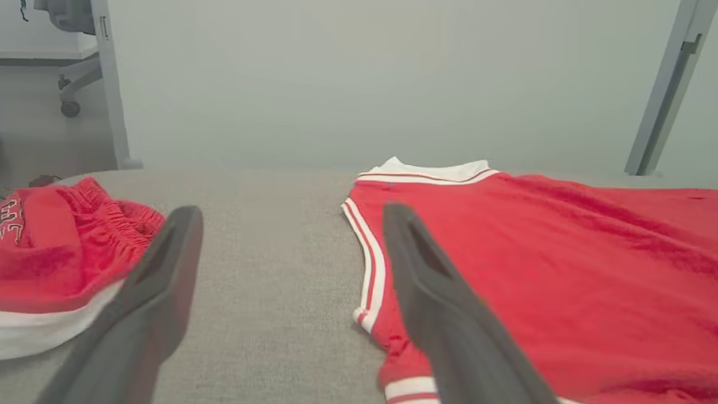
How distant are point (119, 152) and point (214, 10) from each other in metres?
0.340

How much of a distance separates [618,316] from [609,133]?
0.682m

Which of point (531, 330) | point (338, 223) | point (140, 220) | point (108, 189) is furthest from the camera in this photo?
point (108, 189)

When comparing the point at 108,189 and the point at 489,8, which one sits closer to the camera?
the point at 108,189

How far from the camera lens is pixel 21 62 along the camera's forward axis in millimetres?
2517

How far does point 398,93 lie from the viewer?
83.6cm

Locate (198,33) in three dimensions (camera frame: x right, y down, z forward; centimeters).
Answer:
(-27.6, -29.2, 75.3)

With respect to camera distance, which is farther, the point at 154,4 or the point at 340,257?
the point at 154,4

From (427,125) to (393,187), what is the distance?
0.413 meters

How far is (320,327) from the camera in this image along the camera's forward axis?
12.10 inches

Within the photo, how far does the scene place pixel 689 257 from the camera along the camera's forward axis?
1.278 feet

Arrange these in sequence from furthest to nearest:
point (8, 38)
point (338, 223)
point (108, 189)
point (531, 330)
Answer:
1. point (8, 38)
2. point (108, 189)
3. point (338, 223)
4. point (531, 330)

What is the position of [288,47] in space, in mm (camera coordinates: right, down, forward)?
(-123, -269, 778)

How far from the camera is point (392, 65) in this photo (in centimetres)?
81.0

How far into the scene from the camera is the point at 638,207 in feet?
1.600

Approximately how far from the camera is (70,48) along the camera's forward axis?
250.9 centimetres

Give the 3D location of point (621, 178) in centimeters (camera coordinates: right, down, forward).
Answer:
(31.5, -2.9, 59.0)

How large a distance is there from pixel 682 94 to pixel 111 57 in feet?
3.397

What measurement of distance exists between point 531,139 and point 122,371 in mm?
921

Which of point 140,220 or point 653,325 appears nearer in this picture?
point 653,325

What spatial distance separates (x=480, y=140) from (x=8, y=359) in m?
0.805

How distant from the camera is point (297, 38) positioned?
0.771 m

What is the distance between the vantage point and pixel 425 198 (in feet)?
1.530
